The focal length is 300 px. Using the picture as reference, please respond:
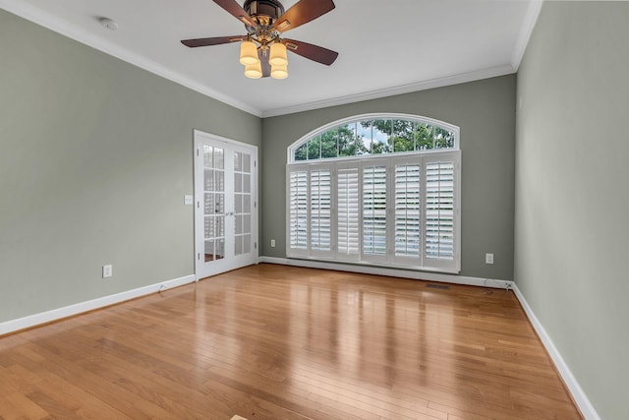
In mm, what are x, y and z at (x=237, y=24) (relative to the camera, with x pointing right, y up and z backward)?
(-728, 1752, -2834)

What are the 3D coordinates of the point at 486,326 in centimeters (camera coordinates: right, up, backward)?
(156, -105, -271)

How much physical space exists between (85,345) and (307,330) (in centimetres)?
175

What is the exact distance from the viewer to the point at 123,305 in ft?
10.9

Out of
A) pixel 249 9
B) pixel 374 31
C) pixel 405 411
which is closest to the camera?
pixel 405 411

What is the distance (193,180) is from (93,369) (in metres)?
2.70

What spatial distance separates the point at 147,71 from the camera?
368 centimetres

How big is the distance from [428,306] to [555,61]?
7.94 ft

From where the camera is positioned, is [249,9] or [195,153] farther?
[195,153]

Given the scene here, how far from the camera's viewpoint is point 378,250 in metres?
4.60

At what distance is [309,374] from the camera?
194 cm

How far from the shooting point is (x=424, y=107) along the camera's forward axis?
432 centimetres

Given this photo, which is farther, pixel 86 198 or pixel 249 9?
pixel 86 198

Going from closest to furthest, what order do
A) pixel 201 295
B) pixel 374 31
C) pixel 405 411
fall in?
pixel 405 411
pixel 374 31
pixel 201 295

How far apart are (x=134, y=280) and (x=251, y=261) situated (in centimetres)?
212

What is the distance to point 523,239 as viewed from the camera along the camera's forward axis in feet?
10.6

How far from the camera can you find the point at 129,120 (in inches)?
138

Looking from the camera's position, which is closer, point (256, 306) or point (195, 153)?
point (256, 306)

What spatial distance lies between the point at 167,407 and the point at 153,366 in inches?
20.4

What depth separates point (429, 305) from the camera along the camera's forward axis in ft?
10.7

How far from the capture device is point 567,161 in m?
1.93

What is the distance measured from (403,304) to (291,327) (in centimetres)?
133

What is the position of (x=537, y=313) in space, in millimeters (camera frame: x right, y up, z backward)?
(1926, -893, -2600)
